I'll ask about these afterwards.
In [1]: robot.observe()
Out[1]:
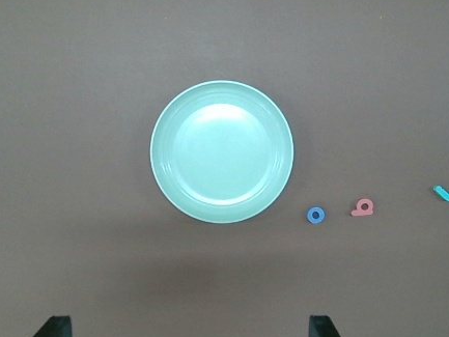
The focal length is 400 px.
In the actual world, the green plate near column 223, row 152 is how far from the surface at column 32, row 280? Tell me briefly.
About 34.0 centimeters.
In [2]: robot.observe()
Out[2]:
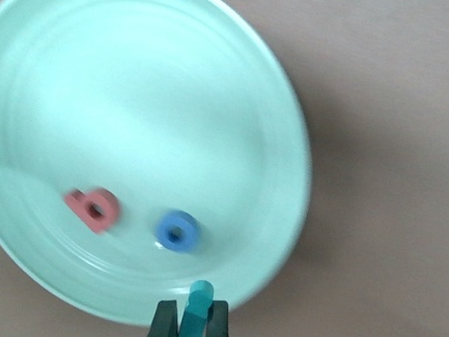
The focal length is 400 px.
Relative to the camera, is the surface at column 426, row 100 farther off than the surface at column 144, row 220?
No
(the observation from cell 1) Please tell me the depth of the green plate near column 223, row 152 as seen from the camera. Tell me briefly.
Roughly 57.4 centimeters.
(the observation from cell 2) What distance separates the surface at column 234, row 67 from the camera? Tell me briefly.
The surface at column 234, row 67 sits about 19.8 centimeters away.
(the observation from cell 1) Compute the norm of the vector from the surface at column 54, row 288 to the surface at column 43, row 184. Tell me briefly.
Just about 15.7 centimeters.
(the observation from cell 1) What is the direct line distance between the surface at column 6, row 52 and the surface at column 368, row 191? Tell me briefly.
Just about 55.4 centimeters.
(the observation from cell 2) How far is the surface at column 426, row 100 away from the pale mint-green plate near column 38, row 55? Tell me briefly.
About 20.2 centimeters apart.
